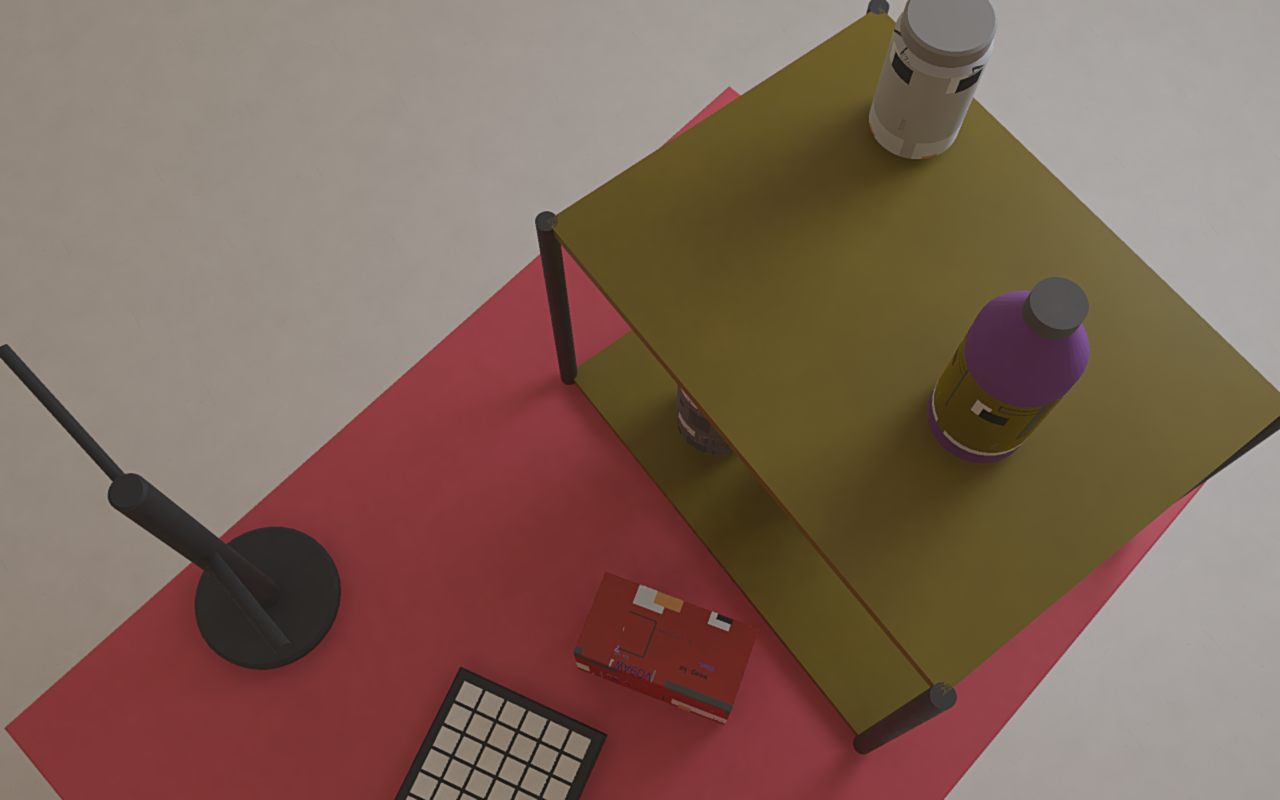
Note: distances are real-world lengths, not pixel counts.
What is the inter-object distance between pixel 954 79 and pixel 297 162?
1.755 meters

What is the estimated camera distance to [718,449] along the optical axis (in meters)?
1.000

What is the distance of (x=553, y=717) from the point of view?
93.4 centimetres

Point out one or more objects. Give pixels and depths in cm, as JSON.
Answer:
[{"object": "bottle", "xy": [1010, 370], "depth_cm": 63.3}, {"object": "box", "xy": [665, 648], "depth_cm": 89.2}]

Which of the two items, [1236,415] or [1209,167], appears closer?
[1236,415]

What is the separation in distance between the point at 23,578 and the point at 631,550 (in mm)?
1399

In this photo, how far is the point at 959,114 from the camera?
0.780m

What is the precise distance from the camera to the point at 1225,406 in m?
0.755

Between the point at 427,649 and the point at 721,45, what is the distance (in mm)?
1689

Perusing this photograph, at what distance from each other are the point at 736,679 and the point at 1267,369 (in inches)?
63.36

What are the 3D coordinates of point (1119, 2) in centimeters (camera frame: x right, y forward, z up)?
(96.9, 238.9, 80.4)

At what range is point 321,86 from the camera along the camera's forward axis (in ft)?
7.602

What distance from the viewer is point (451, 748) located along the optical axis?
0.923 m

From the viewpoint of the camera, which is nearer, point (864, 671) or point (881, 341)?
point (881, 341)

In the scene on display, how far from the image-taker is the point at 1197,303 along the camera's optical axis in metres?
2.135

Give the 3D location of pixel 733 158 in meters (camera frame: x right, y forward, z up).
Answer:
(0.065, 0.825, 0.169)

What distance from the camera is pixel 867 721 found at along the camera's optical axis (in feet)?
3.072
